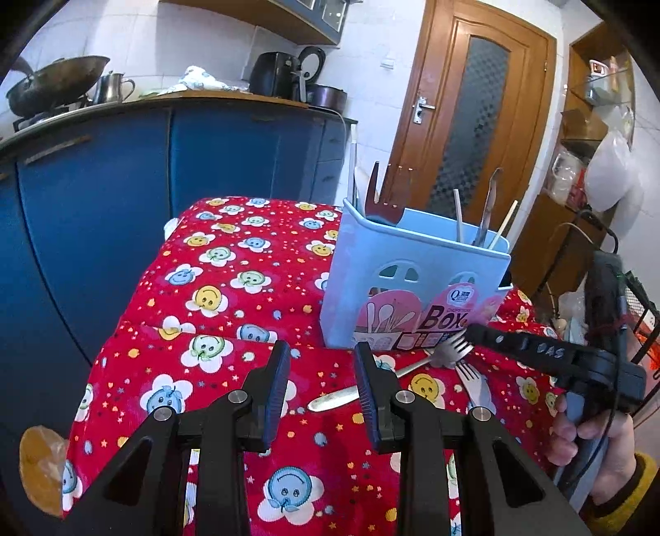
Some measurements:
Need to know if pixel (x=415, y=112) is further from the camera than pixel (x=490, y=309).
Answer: yes
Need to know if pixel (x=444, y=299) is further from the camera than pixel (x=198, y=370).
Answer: yes
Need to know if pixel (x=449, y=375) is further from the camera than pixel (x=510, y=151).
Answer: no
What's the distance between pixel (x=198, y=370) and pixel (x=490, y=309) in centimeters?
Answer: approx. 27.2 cm
